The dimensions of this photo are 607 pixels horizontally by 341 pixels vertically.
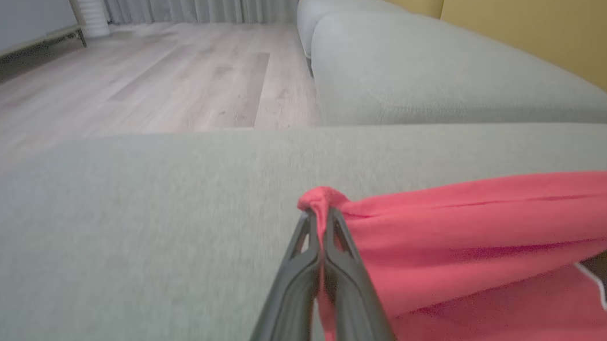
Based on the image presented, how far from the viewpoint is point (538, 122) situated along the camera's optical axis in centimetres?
49.3

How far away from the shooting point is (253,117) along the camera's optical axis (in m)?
1.22

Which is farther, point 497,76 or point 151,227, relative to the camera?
point 497,76

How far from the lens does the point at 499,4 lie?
94.6 centimetres

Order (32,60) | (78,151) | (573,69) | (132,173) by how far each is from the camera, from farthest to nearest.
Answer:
(32,60)
(573,69)
(78,151)
(132,173)

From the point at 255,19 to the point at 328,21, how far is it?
227.4cm

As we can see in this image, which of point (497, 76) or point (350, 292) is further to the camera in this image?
point (497, 76)

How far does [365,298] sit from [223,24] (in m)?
3.46

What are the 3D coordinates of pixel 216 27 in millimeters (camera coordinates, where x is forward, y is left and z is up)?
(2942, 862, 1418)

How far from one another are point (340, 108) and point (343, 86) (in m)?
0.06

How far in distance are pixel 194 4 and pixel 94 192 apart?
3.46 meters

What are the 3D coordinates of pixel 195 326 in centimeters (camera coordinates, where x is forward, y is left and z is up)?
(13.4, 5.3, -7.7)

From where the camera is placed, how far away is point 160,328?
13.5 cm

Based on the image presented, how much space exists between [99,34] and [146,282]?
3134mm

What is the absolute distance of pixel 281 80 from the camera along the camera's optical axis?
1.60 meters

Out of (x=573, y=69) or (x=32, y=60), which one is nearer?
(x=573, y=69)

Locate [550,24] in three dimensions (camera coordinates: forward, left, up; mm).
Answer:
(735, -676, 404)

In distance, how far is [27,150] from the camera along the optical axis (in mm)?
1000

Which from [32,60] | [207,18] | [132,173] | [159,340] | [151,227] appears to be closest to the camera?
[159,340]

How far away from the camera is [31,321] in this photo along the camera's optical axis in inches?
5.53

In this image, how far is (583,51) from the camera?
25.11 inches

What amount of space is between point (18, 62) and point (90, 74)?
73.0 cm

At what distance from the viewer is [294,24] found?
3.02 meters
